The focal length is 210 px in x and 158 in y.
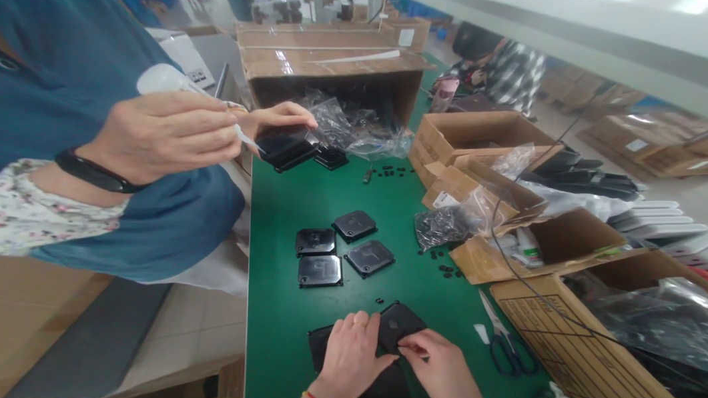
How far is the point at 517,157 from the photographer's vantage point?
1.733 feet

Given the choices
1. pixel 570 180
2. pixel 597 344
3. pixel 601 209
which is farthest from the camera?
pixel 570 180

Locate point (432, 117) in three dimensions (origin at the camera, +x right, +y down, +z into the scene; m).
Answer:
(0.234, -0.313, 0.665)

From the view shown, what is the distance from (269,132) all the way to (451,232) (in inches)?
17.05

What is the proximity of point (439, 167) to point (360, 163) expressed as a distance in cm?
30.6

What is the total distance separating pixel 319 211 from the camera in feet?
1.951

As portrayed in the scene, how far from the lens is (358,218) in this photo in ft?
1.725

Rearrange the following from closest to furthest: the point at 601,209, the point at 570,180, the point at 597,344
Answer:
the point at 597,344 → the point at 601,209 → the point at 570,180

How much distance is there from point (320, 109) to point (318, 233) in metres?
0.563

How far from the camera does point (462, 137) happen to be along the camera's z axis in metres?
0.738

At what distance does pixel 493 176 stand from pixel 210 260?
2.464ft

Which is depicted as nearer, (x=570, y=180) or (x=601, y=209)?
(x=601, y=209)

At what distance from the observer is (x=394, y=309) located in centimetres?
38.1

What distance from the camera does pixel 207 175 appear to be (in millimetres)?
444

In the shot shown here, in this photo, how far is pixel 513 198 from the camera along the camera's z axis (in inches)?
18.65

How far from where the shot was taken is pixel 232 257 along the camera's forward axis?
2.081ft

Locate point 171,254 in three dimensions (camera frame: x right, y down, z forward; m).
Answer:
(-0.382, 0.158, 0.436)

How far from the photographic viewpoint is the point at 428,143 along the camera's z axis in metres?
0.626

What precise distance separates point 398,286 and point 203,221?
18.07 inches

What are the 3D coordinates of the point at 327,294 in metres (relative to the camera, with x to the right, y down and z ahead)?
(-0.056, 0.269, 0.419)

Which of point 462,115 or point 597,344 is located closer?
point 597,344

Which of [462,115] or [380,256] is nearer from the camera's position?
[380,256]

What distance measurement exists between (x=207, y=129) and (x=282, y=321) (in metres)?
0.425
